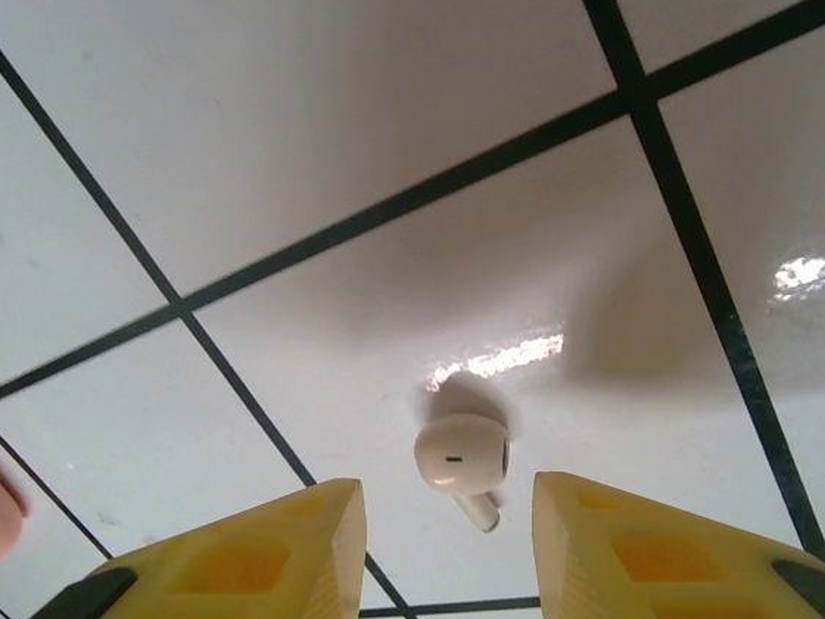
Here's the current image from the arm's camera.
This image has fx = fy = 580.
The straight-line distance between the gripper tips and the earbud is 2 cm.
